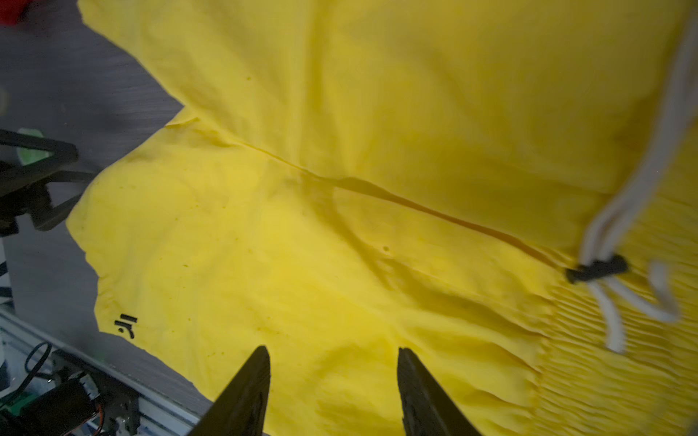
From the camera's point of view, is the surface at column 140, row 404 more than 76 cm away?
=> No
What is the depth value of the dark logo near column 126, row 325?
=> That's 30.4 cm.
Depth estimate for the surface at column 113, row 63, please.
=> It's about 25.7 cm away.
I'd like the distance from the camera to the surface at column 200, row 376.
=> Roughly 26.1 cm from the viewpoint.
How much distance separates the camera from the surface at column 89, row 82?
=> Around 27.6 cm.
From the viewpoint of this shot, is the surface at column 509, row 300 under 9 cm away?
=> No
